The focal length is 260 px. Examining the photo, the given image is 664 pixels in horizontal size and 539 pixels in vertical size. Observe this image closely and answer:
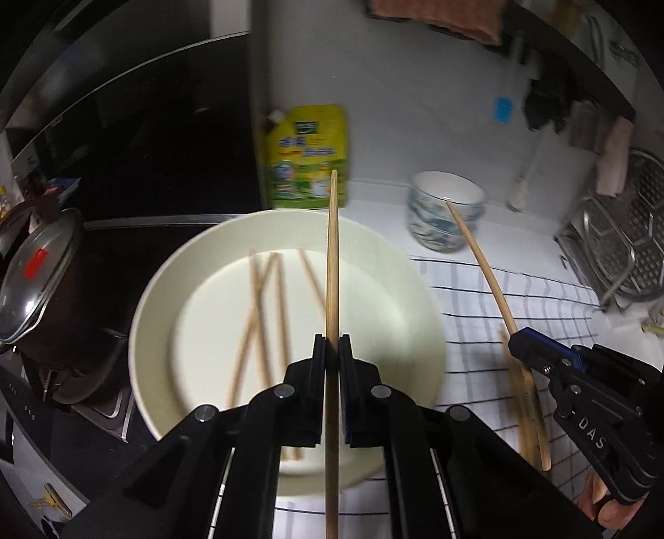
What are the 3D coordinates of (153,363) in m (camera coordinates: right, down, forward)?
(-0.173, 0.083, 0.193)

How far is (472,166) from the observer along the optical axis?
376 mm

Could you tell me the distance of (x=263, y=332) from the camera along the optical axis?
252 mm

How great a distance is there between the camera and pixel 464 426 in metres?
0.058

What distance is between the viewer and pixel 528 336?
0.128m

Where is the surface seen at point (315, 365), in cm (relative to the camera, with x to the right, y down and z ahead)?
(-0.7, 3.4, 9.6)

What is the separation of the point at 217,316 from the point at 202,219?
219mm

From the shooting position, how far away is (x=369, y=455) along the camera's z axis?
0.557ft

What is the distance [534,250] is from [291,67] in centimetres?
56.6

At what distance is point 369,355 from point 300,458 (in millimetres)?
122

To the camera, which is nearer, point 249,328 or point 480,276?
point 249,328

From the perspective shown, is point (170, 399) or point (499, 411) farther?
point (499, 411)

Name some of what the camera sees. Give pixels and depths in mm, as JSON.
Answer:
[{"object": "cream bowl", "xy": [158, 299], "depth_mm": 220}]

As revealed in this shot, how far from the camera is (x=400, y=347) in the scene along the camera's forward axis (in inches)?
9.90

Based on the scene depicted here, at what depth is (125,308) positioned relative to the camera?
0.228 m

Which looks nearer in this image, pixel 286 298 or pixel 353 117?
pixel 286 298

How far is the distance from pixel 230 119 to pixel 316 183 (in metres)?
0.174

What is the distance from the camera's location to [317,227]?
301 mm
